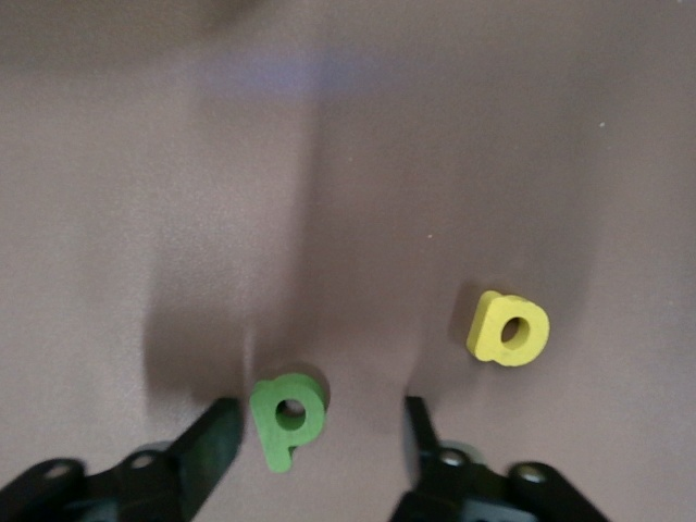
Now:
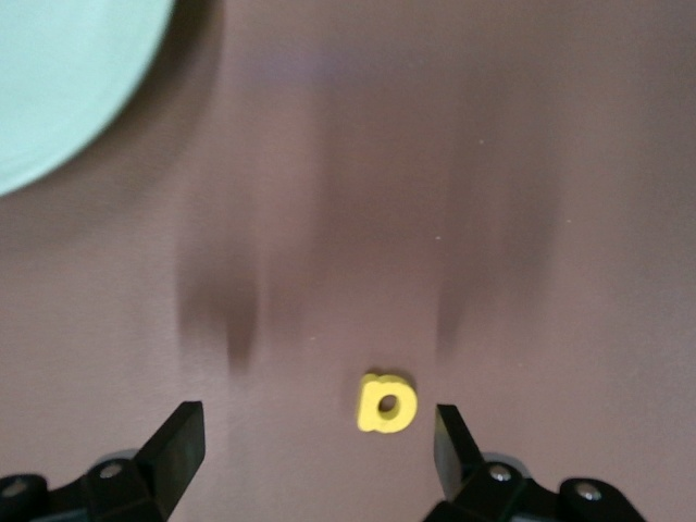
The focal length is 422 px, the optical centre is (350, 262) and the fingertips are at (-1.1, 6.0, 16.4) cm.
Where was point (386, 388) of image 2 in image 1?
[514, 307]
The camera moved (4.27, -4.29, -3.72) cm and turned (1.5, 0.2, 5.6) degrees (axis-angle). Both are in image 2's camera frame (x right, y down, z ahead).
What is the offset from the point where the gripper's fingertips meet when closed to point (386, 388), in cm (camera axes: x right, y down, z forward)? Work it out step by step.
In image 1: (514, 307)
Lens distortion: small
Corrected for the turn = (514, 307) rotated by (-1.5, -0.2, -5.6) degrees = (517, 302)
Disparity in x = 517 − 386 = 131 px
Pixels from centre = 517 − 350 = 167 px
Depth = (focal length × move right − pixels from centre × move ahead) ÷ disparity = (422 × 4.27 − 167 × (-3.72)) ÷ 131 = (1801.94 − (-621.24)) ÷ 131 = 2423.18 ÷ 131 = 18.5 cm
Right of the camera = (x − centre x) × depth ÷ focal length = (386 − 350) × 18.5 ÷ 422 = 1.6 cm
Down from the camera = (y − centre y) × depth ÷ focal length = (388 − 262) × 18.5 ÷ 422 = 5.5 cm
From the fingertips = (right, down, depth) − fingertips = (1.6, 5.5, 18.5) − (-1.1, 6.0, 16.4) = (2.7, -0.5, 2.1) cm
Between the fingers? no
